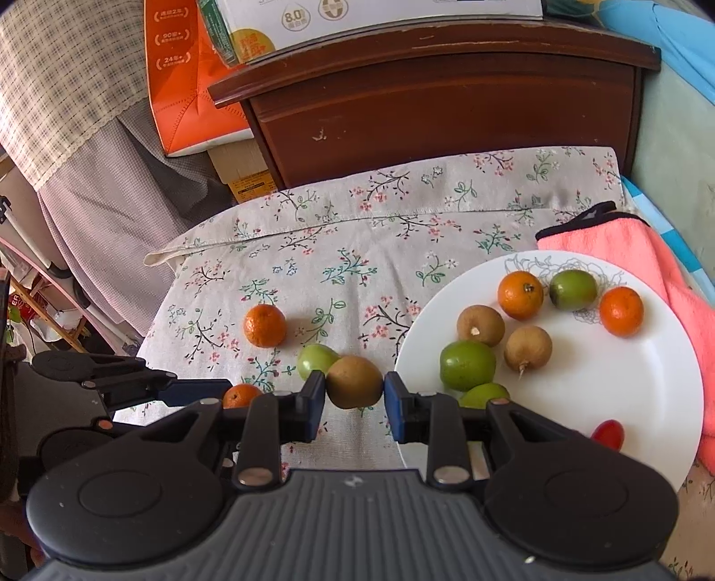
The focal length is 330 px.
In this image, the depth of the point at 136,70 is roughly 34 centimeters.
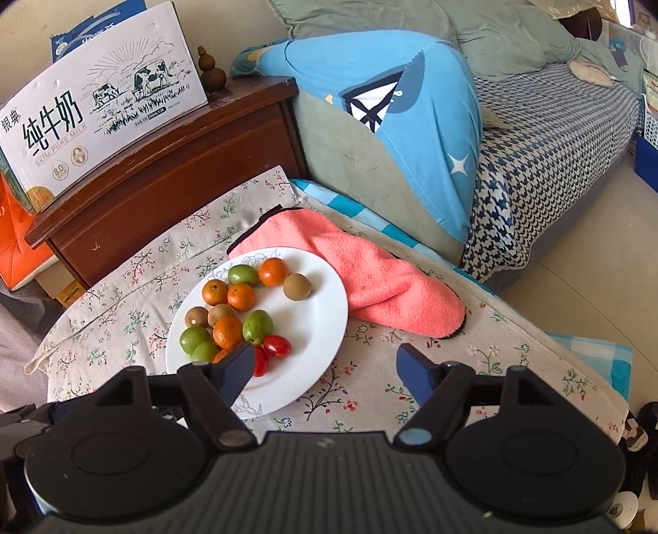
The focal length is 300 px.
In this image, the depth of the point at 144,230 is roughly 42 centimeters.
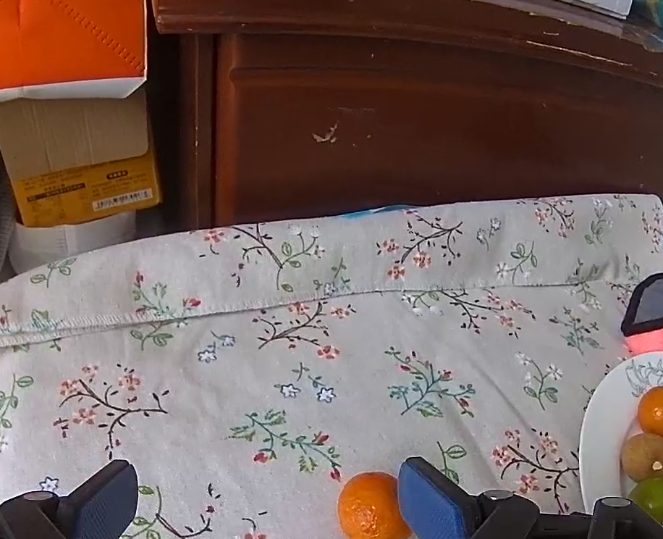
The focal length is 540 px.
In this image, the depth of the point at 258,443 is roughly 24 centimeters.
